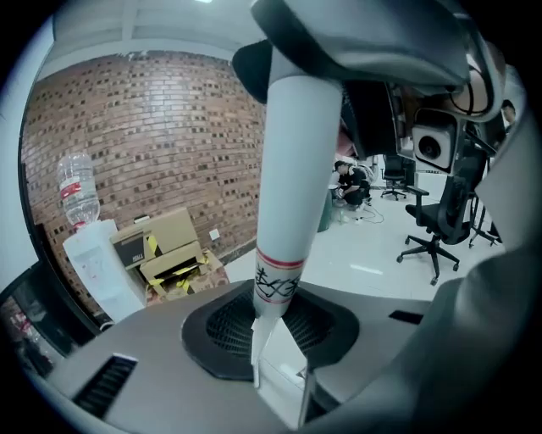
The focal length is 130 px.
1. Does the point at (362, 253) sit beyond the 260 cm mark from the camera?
no
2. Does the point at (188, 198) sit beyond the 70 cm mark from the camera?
yes
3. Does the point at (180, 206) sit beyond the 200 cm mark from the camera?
no
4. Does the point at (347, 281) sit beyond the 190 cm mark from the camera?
no
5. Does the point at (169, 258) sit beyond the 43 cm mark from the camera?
yes
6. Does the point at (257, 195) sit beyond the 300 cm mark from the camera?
no
